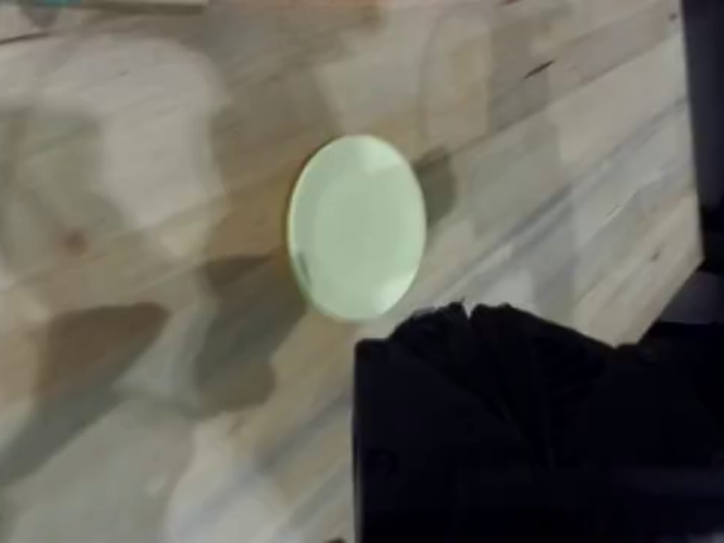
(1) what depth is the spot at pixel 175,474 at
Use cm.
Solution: That's 27.9 centimetres.
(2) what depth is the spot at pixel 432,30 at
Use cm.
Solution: That's 39.2 centimetres.
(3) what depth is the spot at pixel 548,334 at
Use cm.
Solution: That's 17.5 centimetres.
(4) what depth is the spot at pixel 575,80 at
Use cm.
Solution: That's 53.1 centimetres.
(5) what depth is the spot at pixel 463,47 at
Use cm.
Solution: That's 41.6 centimetres.
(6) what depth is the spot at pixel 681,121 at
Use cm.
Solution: That's 71.1 centimetres.
